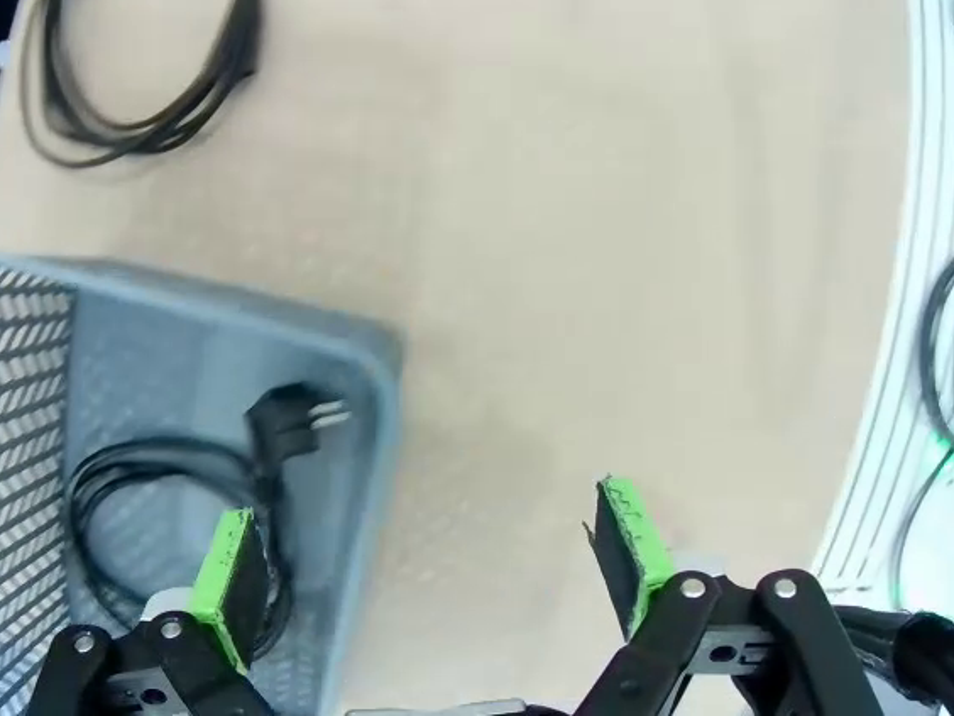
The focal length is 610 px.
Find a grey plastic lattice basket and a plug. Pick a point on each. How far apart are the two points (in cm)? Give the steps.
Grey plastic lattice basket: at (63, 361), depth ~ 32.6 cm
Plug: at (285, 420), depth ~ 28.9 cm
Offset in the image plane ~ 15.4 cm
Depth offset = 32.6 - 28.9 = 3.7 cm
Distance = sqrt(offset in the image plane**2 + depth offset**2) = sqrt(15.4**2 + 3.7**2) = 15.8 cm
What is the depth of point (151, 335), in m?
0.330
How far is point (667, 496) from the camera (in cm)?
33.2
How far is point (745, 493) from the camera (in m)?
0.330
